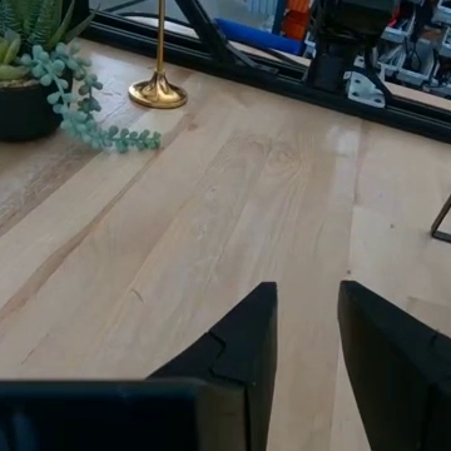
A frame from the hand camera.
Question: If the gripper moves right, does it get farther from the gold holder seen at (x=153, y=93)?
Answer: Yep.

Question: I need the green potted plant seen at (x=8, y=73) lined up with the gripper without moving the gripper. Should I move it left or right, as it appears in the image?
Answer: right

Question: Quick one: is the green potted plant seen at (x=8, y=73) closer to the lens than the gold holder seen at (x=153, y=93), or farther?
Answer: closer

